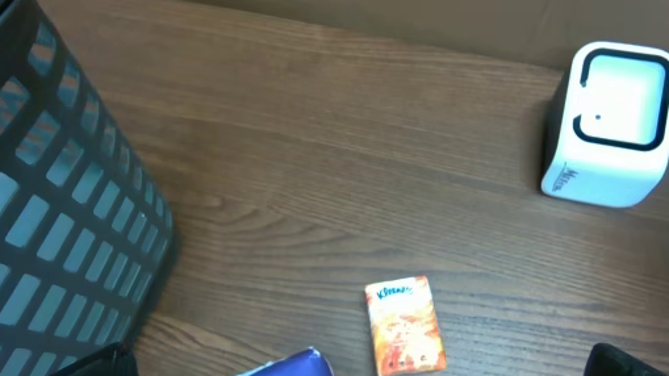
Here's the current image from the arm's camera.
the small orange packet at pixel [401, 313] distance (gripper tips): 254 millimetres
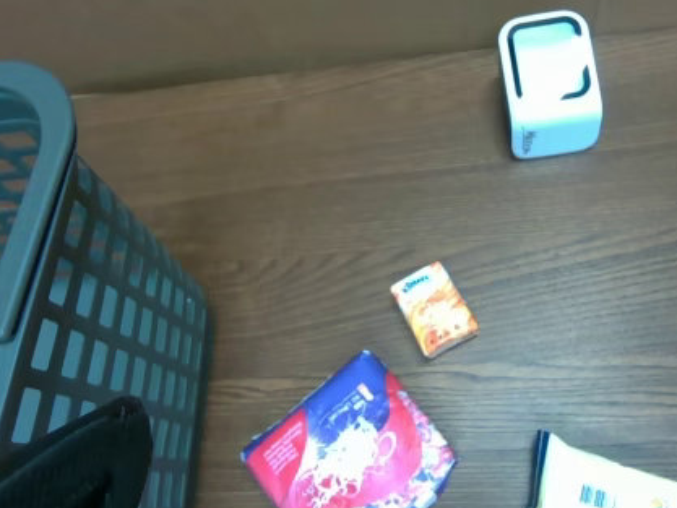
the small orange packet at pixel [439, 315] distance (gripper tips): 377 millimetres
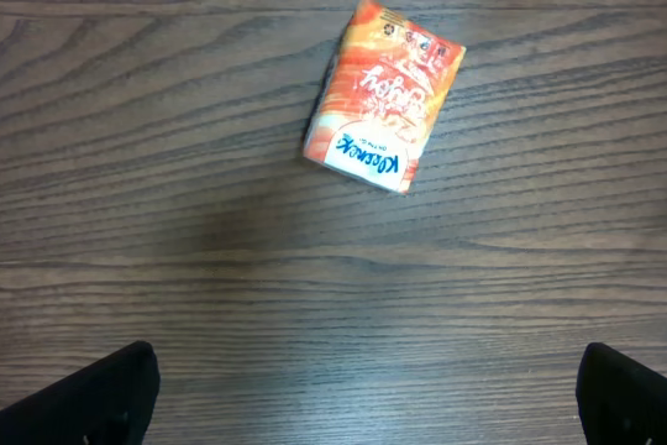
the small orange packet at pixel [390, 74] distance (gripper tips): 131 millimetres
